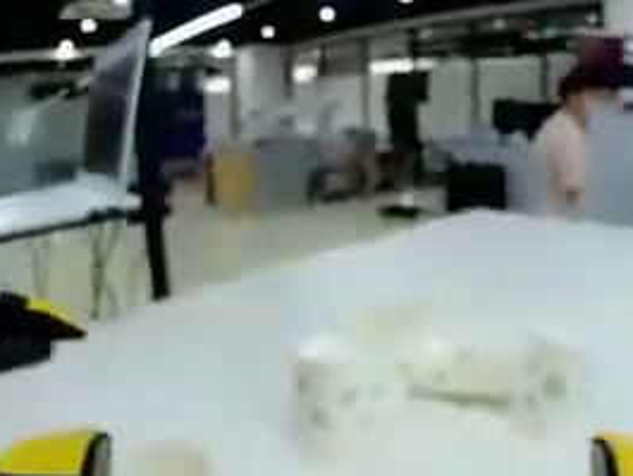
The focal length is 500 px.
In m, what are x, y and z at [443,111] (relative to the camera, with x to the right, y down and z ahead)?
(1.311, -1.314, 5.044)

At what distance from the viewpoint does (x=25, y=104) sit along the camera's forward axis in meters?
4.84

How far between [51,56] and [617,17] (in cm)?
608.6

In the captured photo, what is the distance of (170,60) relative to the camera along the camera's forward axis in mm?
5140

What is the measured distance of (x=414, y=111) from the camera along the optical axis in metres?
4.92

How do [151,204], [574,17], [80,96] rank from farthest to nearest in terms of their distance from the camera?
[80,96]
[574,17]
[151,204]

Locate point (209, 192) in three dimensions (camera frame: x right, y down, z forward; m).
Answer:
(-1.151, -0.480, 5.339)

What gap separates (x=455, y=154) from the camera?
466.0 centimetres

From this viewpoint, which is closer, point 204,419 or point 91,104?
point 204,419

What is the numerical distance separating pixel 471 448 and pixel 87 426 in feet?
1.05

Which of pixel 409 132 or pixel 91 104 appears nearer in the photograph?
pixel 91 104

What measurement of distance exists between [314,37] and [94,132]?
4.70 meters

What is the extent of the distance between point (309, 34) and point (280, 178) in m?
1.57

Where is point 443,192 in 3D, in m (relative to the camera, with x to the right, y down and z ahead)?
(1.250, -0.446, 4.899)

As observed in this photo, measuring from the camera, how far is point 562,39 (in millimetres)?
4605

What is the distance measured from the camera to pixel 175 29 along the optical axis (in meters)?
5.02

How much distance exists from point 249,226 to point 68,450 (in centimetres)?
475.8

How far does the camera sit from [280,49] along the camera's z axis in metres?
5.14

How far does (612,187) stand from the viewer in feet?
3.36

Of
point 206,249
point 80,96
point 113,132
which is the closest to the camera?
point 113,132

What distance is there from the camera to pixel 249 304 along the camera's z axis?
69.4 cm

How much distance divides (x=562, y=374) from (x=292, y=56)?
5.24 metres

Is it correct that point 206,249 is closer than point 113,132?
No
